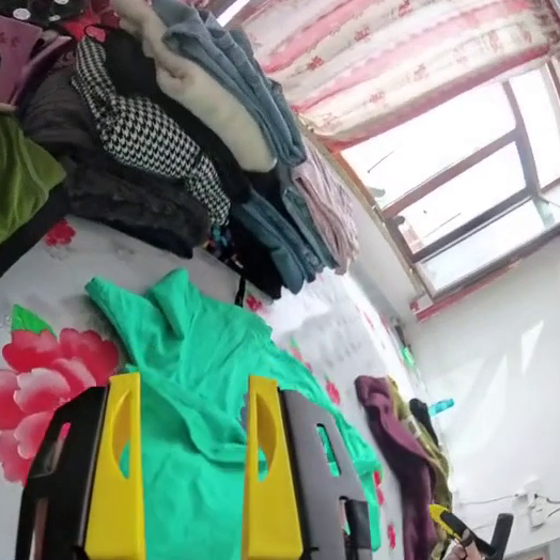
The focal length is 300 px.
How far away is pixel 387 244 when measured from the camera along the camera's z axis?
2368mm

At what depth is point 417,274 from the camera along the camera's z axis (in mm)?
2719

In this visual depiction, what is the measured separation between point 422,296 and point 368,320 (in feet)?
3.602

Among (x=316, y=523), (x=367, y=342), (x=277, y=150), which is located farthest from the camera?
(x=367, y=342)

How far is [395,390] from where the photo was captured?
129.0 cm

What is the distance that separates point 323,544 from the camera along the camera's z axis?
0.052 m

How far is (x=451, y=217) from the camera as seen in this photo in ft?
8.538

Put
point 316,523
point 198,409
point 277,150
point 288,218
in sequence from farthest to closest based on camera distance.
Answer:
point 288,218 → point 277,150 → point 198,409 → point 316,523

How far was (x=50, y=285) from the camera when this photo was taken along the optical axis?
1.033 ft

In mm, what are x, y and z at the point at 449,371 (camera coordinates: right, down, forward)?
(1557, 687, 2464)

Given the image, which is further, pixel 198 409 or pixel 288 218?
pixel 288 218

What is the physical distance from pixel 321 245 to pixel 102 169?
20.87 inches

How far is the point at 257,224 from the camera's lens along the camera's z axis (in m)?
0.683

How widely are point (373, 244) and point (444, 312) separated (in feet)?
3.618

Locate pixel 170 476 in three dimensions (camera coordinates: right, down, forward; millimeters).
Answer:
(-123, 227, 282)

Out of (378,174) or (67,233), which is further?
(378,174)

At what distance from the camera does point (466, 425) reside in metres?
2.091

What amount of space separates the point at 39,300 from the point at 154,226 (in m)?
0.266

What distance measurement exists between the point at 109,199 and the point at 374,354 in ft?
4.763

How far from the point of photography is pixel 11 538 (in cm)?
11.1

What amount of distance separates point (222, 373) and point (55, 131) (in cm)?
45.3

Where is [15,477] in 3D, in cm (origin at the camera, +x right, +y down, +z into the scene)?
(-23.3, 16.2, 15.2)

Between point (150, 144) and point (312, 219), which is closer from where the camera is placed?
point (150, 144)
